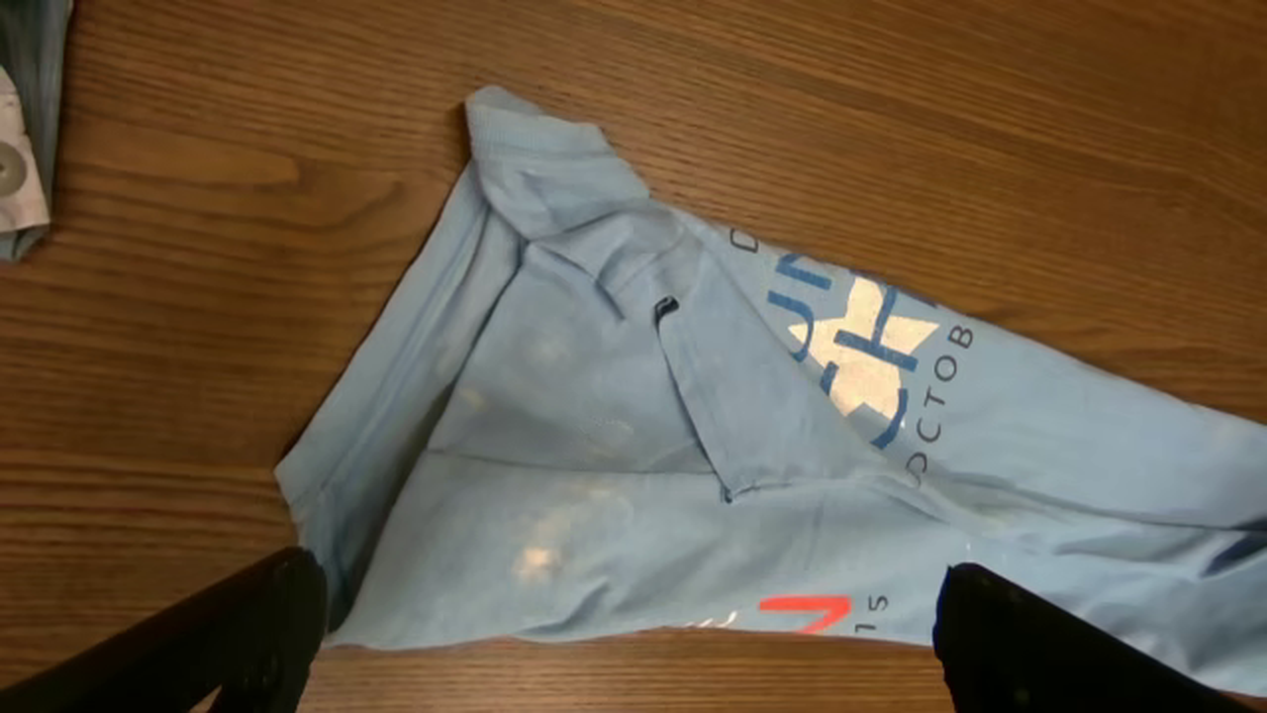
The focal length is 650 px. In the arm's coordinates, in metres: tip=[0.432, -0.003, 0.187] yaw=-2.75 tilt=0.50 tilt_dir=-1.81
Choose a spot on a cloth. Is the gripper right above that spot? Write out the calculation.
Cloth: at (658, 428)
Spot straight below the gripper: (500, 414)
Gap right in the image ~ 0.071 m
Gap up in the image ~ -0.010 m
Image right, in the arm's axes = (cos(yaw), sin(yaw)) = (cos(-2.75), sin(-2.75)) = (-0.924, -0.382)
Image up, in the arm's axes = (-sin(yaw), cos(yaw)) = (0.382, -0.924)
Move = gap right * image right + gap up * image up = 0.071 * (-0.924, -0.382) + (-0.010) * (0.382, -0.924) = (-0.069, -0.018) m
Goal = tip + move = (0.432, -0.003) + (-0.069, -0.018) = (0.363, -0.021) m
Distance to move = sqrt((-0.069)**2 + (-0.018)**2) = 0.071 m
Lined up (within 0.02 m)? 0.071 >= 0.02, so no
